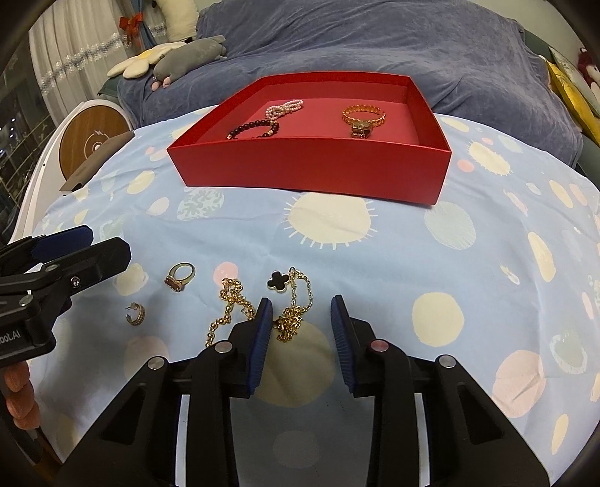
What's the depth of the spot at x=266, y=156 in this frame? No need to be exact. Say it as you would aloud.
sixteen centimetres
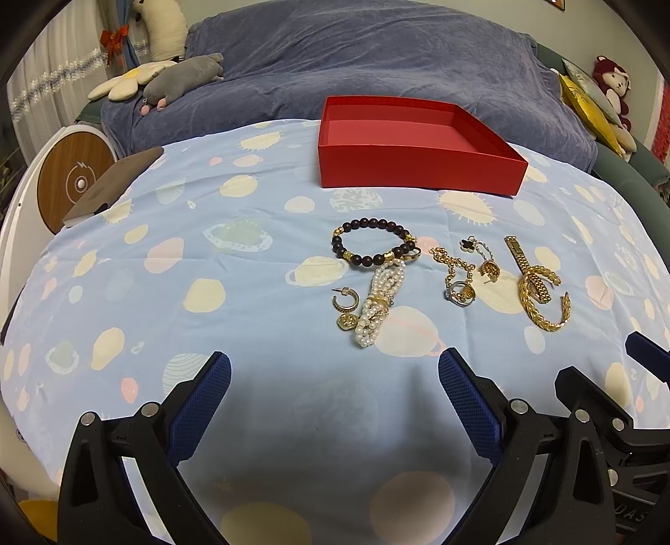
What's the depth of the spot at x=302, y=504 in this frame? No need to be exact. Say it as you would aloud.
ten centimetres
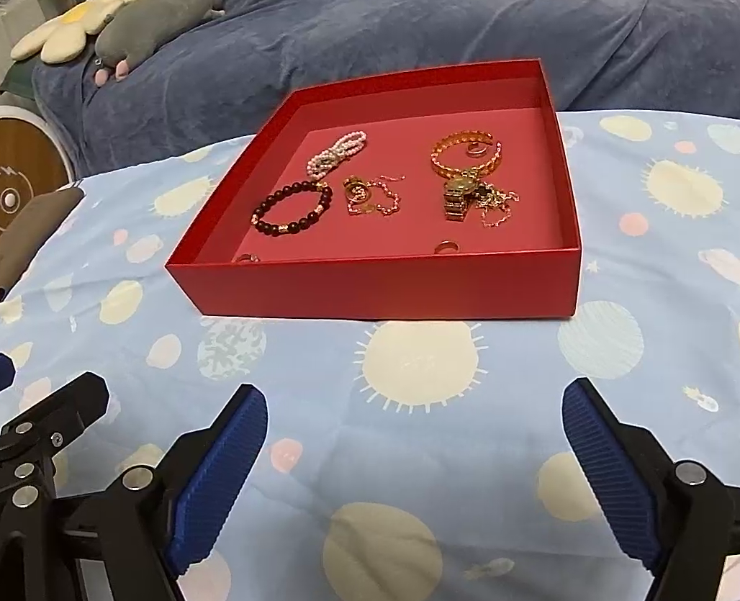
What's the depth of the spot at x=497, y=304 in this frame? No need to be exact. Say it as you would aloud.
twenty-two centimetres
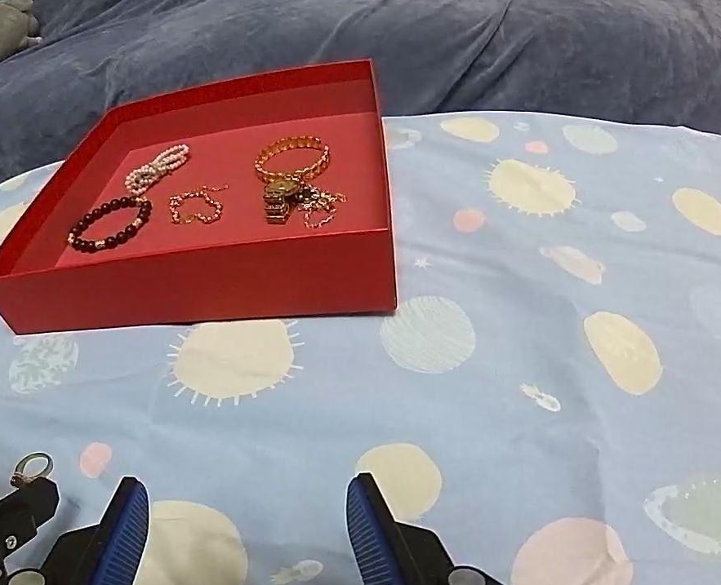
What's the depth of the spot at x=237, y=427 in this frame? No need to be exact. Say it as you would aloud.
twenty-one centimetres
